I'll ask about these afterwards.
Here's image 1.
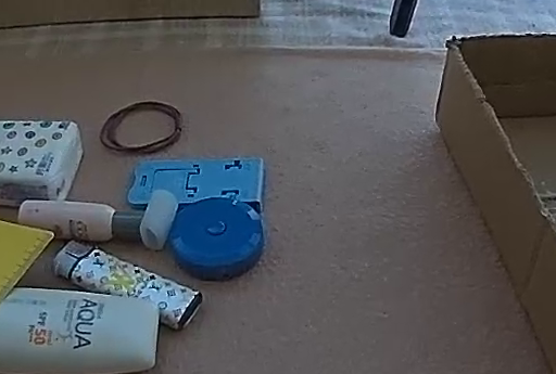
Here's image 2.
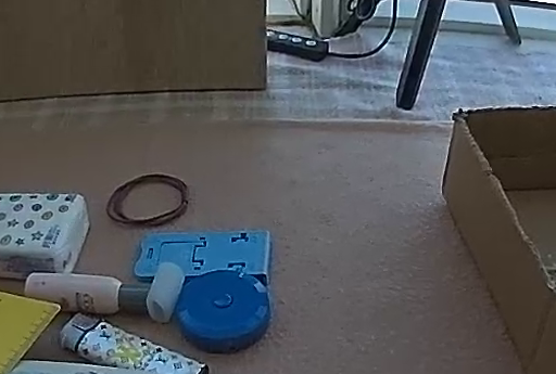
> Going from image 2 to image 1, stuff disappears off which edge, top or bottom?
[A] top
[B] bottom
[A] top
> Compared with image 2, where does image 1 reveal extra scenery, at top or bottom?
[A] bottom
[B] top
[A] bottom
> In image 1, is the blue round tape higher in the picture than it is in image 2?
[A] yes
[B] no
[A] yes
